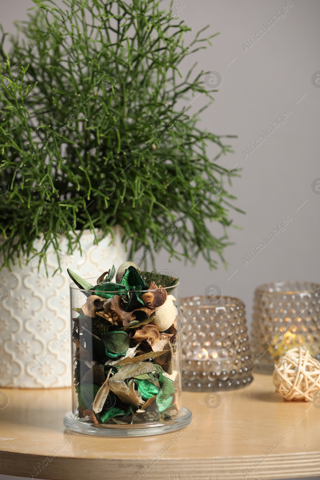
The textured glass candle holder @ (214, 344) is more remote from the camera than the piece of moss @ (159, 279) by 11.7 centimetres.
From the lens, the glass jar @ (125, 364) is about 57.6 centimetres away.
Looking at pixel (106, 143) and the white seed pod @ (165, 314), what sits nearer the lens is the white seed pod @ (165, 314).
For pixel (212, 392) versus the brown dried pod @ (127, 314), closer to the camera is the brown dried pod @ (127, 314).
Of pixel (139, 381) and pixel (145, 23), the camera is closer to pixel (139, 381).
In the real scene, the glass jar @ (125, 364) and the brown dried pod @ (127, 314) are separated by 3.8 centimetres, point to point.
